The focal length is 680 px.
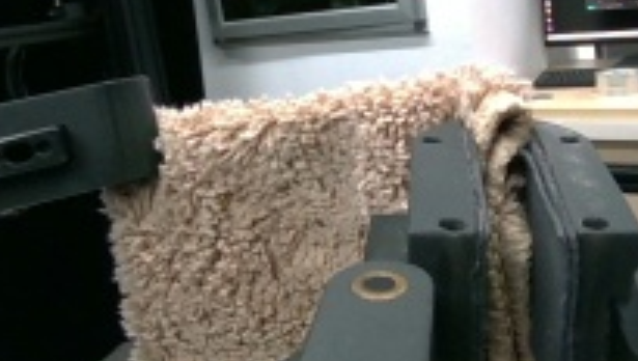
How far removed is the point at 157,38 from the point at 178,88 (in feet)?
0.406

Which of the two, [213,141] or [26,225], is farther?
[26,225]

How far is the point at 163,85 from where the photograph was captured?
162.8 centimetres

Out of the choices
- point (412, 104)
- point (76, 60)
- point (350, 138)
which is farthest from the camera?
point (76, 60)

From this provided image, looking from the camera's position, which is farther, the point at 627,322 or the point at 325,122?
the point at 325,122

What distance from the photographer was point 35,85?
1582mm

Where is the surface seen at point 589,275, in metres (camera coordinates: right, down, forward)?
(0.031, 0.011, 0.075)

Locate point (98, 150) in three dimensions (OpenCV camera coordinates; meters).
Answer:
(-0.048, -0.007, 0.161)

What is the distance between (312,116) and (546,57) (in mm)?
1726

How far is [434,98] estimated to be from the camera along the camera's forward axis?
0.121 metres

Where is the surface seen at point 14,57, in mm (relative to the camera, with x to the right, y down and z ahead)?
(-625, -261, 1520)

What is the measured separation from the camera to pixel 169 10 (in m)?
1.618

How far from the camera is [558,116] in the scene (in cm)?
134.3

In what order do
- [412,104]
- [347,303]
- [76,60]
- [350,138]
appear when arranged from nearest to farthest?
[347,303]
[412,104]
[350,138]
[76,60]

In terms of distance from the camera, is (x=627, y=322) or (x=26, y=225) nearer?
(x=627, y=322)

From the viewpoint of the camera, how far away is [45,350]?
1.791 metres

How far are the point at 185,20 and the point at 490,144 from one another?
1.602 m

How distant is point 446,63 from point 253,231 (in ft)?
4.385

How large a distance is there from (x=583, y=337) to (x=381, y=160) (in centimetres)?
6.9

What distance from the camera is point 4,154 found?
153 mm

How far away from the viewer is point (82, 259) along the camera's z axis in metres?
1.834

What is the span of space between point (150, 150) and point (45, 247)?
1708mm

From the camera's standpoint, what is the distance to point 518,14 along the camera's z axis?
157.4cm
